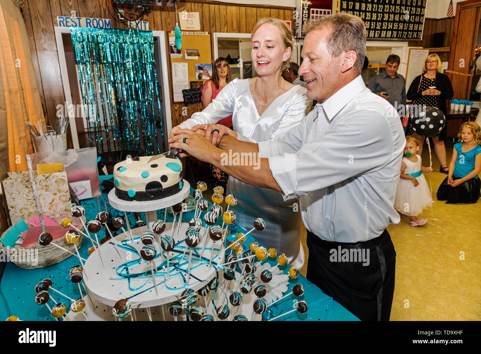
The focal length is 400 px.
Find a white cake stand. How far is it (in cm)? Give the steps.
Location: (149, 297)
Edge pixels: (83, 278), (221, 262)
Span in the image = √((221 - 83)² + (278 - 262)²) = 139 px
True span ≈ 34.2 cm
Distance = focal length · true span / span in the image = 400 · 34.2 / 139 = 98.4 cm
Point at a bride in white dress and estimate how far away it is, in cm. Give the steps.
Location: (261, 123)
Edge pixels: (256, 23), (266, 247)
Span in the image = √((266 - 256)² + (247 - 23)²) = 224 px
True span ≈ 102.0 cm
Distance = focal length · true span / span in the image = 400 · 102.0 / 224 = 182.1 cm
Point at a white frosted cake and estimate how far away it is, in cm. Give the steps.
Location: (147, 178)
Edge pixels: (113, 182), (182, 174)
Span in the image = √((182 - 113)² + (182 - 174)²) = 69 px
True span ≈ 20.3 cm
Distance = focal length · true span / span in the image = 400 · 20.3 / 69 = 117.7 cm
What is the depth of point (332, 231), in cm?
123.7
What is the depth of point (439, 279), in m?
2.301
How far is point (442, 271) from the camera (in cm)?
237.5
